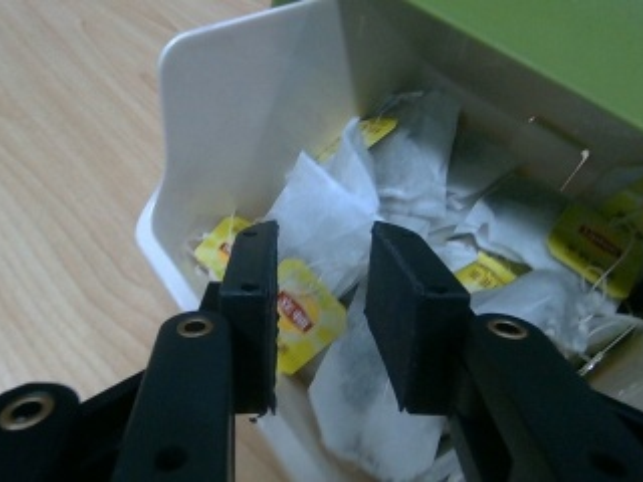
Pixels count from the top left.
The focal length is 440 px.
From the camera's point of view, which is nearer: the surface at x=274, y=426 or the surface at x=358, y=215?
The surface at x=274, y=426.
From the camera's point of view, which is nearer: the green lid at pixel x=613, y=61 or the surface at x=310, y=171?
The green lid at pixel x=613, y=61.
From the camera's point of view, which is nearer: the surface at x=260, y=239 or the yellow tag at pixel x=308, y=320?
The surface at x=260, y=239.
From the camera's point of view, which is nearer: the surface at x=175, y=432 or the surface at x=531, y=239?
The surface at x=175, y=432.
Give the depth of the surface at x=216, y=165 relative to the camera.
153mm.
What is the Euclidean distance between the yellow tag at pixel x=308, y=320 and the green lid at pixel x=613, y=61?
105mm.
